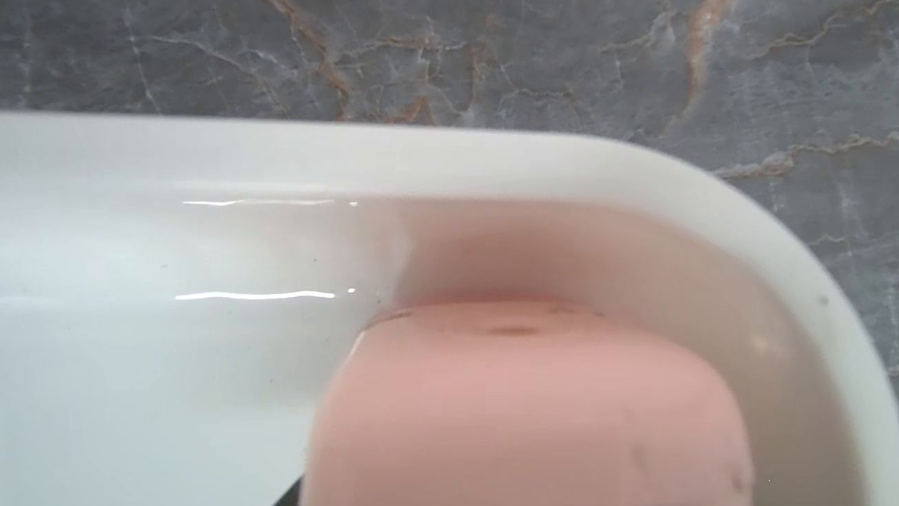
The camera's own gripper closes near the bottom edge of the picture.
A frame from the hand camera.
* **EE-frame delta to the white tray near column 113, row 297:** Left by 9 centimeters, up by 2 centimeters, forward by 3 centimeters
